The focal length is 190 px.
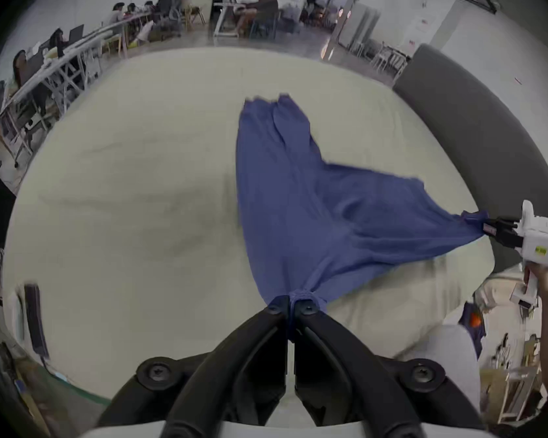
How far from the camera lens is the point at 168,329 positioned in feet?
0.725

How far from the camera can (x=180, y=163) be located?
349mm

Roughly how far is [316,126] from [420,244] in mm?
423

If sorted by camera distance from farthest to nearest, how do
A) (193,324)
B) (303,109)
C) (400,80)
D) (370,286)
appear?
1. (400,80)
2. (303,109)
3. (370,286)
4. (193,324)

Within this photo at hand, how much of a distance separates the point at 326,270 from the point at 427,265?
1.009 ft

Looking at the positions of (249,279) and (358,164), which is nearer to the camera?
(249,279)

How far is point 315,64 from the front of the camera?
837 mm

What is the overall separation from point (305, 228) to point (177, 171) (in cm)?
27.8

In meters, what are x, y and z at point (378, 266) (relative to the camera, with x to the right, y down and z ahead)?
(0.201, 0.094, 0.317)

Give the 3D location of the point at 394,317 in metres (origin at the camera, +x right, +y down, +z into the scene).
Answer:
(0.233, 0.199, 0.284)

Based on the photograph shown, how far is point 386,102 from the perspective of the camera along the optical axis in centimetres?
79.3

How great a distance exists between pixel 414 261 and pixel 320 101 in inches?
23.66

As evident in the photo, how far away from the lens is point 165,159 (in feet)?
1.138

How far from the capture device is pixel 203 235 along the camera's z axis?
0.975ft

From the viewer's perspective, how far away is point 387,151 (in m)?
0.524

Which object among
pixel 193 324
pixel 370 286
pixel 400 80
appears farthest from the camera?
pixel 400 80

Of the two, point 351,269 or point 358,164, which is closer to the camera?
point 351,269

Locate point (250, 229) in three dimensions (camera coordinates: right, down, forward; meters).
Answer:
(-0.039, 0.017, 0.313)

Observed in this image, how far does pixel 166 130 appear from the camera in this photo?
38.5cm

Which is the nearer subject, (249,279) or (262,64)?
(249,279)

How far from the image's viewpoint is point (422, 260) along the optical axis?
350 millimetres

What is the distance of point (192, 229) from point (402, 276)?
16.82 inches

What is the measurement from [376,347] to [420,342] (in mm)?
138
